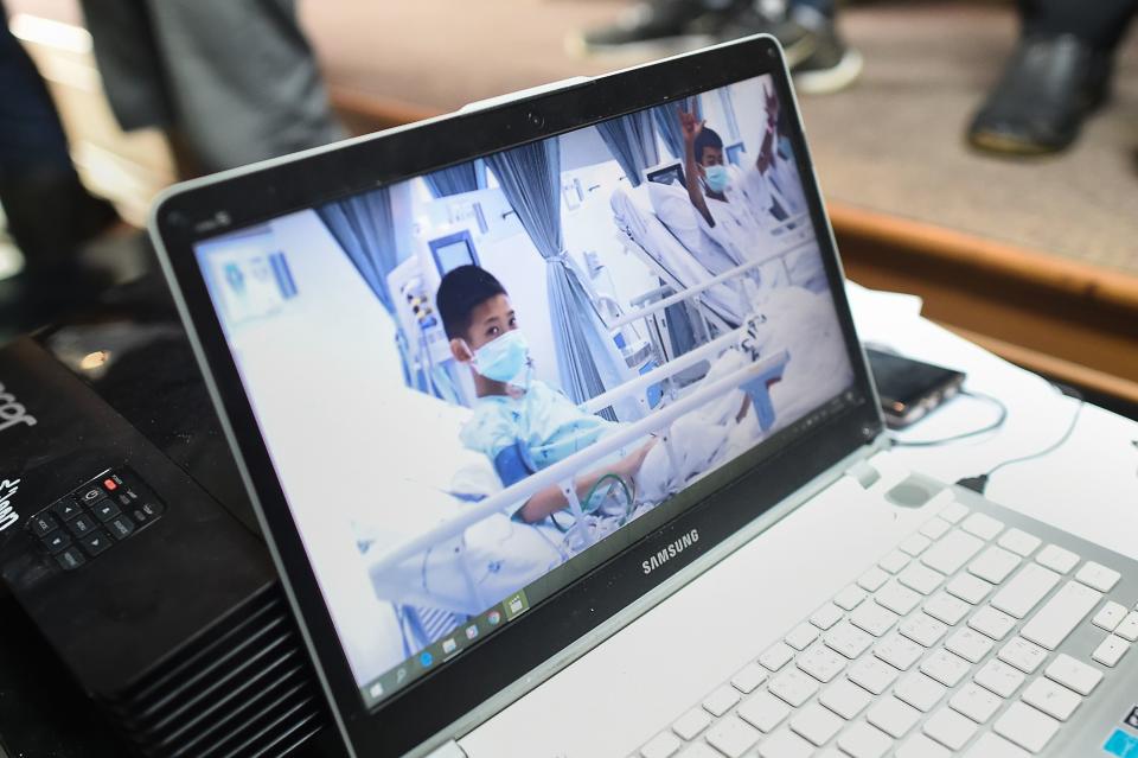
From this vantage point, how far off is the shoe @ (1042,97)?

145.3 centimeters

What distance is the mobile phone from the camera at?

87.8 centimeters

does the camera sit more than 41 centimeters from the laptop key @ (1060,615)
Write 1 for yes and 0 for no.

1

